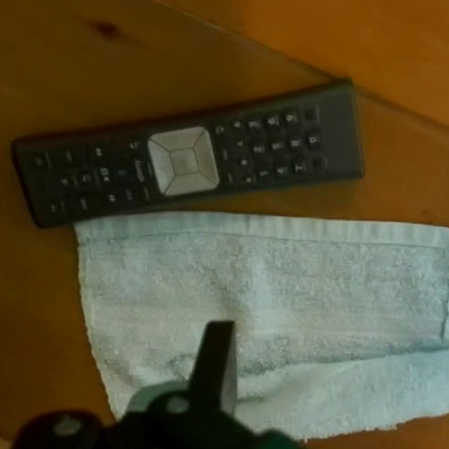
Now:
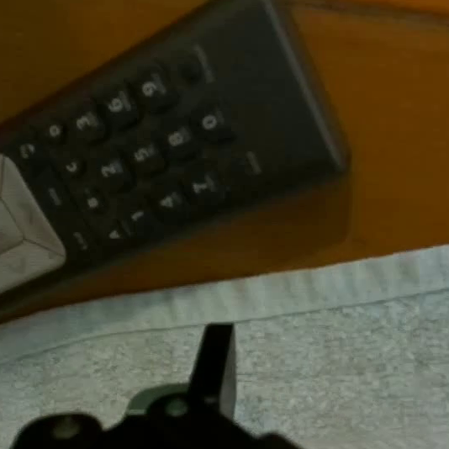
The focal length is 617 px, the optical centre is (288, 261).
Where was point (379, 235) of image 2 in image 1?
[364, 210]
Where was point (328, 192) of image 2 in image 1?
[346, 183]
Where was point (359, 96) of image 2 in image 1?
[373, 141]
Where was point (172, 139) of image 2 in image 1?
[293, 143]
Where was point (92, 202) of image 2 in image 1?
[243, 162]
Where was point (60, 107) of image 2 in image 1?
[243, 113]
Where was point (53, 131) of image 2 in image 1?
[236, 124]
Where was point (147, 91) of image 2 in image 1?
[288, 118]
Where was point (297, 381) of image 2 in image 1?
[302, 277]
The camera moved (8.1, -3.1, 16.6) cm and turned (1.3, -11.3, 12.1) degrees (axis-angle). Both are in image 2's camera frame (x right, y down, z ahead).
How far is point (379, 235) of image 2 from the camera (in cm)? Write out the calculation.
Same point in image 1: (364, 210)
Lens distortion: small
With the camera's turn undone = (364, 210) rotated by (-1.3, 11.3, -12.1) degrees = (479, 194)
Shift in x = 479 - 379 = 100 px
Pixels from centre = 479 - 288 = 191 px
Depth = (focal length · move right - pixels from centre · move ahead) / shift = (617 · 8.1 - 191 · 16.6) / 100 = (4997.7 - 3170.6) / 100 = 1827.1 / 100 = 18.3 cm
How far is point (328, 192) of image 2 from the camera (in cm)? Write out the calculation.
Same point in image 1: (346, 183)
Lens distortion: small
With the camera's turn undone = (346, 183) rotated by (-1.3, 11.3, -12.1) degrees = (454, 171)
Shift in x = 454 - 328 = 126 px
Pixels from centre = 454 - 288 = 166 px
Depth = (focal length · move right - pixels from centre · move ahead) / shift = (617 · 8.1 - 166 · 16.6) / 126 = (4997.7 - 2755.6) / 126 = 2242.1 / 126 = 17.8 cm
